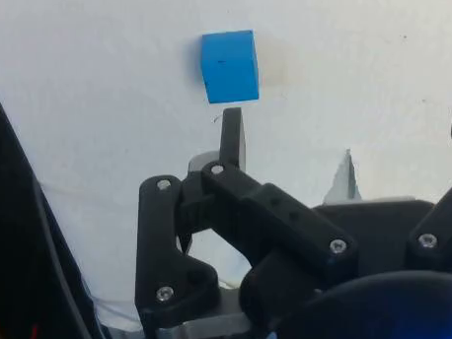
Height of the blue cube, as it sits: 52 millimetres
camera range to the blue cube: 557 millimetres
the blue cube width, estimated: 52 millimetres
